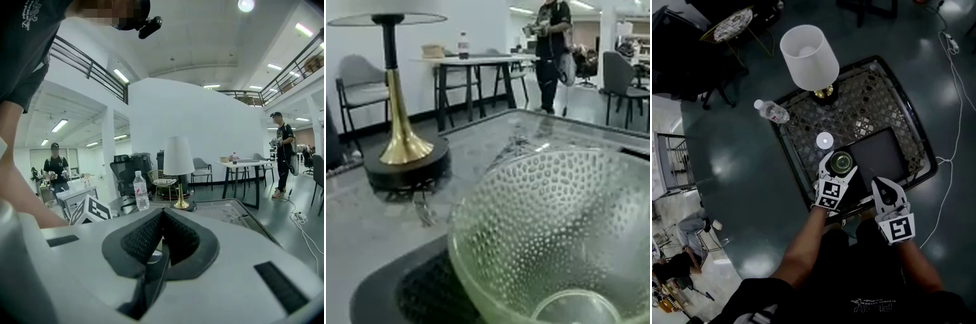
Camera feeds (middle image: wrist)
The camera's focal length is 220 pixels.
Of pixel (615, 82) and pixel (476, 8), the camera is closer to pixel (615, 82).
The estimated depth of pixel (417, 78) from the camera is 2.5 m.
Straight-line distance, pixel (386, 236) to pixel (425, 172): 0.1 m.
Comparing how far pixel (425, 172) and pixel (383, 8) are from the camera, the nearer is pixel (383, 8).
The vector from pixel (383, 8) to pixel (615, 82) has a length of 2.2 m.
